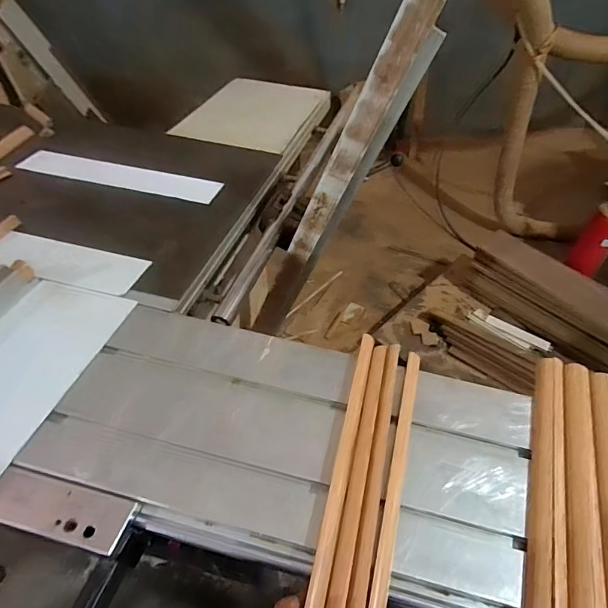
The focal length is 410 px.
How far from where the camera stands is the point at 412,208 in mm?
2530

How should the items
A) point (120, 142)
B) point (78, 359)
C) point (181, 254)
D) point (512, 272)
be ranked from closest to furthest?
point (78, 359) < point (181, 254) < point (120, 142) < point (512, 272)

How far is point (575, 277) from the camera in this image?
1674 millimetres

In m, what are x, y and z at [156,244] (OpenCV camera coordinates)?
(-0.354, -0.143, 1.039)

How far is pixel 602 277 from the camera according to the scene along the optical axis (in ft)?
6.55

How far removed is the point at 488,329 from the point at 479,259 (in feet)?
1.12

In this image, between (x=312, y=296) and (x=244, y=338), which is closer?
(x=244, y=338)

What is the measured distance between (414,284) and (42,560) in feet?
6.05

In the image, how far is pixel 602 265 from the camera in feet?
6.34

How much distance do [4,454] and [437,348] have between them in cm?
145.3

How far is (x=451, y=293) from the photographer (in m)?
1.88

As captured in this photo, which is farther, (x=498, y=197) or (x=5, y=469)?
(x=498, y=197)

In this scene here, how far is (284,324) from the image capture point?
193.8cm

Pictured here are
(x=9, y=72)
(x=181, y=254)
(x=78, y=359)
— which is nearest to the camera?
(x=78, y=359)

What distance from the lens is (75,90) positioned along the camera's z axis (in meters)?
2.40

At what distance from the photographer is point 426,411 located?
71.2 cm

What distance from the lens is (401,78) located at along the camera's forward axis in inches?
29.82

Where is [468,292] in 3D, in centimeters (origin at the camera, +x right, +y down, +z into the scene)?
(78.5, -5.2, 186.5)

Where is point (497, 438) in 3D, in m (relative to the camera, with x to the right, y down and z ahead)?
(0.342, 0.238, 0.676)

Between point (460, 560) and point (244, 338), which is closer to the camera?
point (460, 560)

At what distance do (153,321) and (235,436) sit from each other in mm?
320

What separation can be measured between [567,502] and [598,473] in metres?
0.09

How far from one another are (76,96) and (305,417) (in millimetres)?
2421
